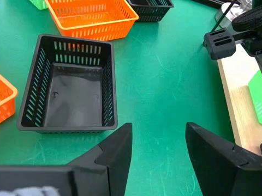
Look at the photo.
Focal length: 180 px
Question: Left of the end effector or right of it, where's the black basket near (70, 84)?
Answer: left

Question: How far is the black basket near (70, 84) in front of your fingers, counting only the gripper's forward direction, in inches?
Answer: 7.2 inches

